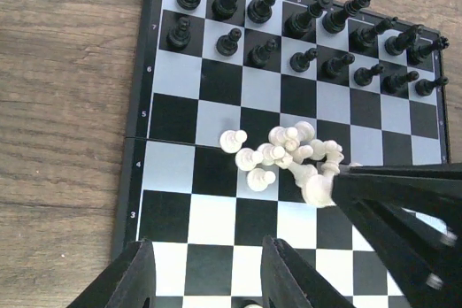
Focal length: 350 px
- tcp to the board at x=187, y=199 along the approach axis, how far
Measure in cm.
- ~11.6 centimeters
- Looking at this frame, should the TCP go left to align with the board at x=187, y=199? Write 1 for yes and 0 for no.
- 1
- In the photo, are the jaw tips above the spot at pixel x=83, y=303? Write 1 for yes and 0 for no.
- 1
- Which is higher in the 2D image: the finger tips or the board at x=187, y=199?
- the board at x=187, y=199
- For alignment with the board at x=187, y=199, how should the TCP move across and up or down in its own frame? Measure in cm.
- 1.4 centimeters to the left / 6.3 centimeters down
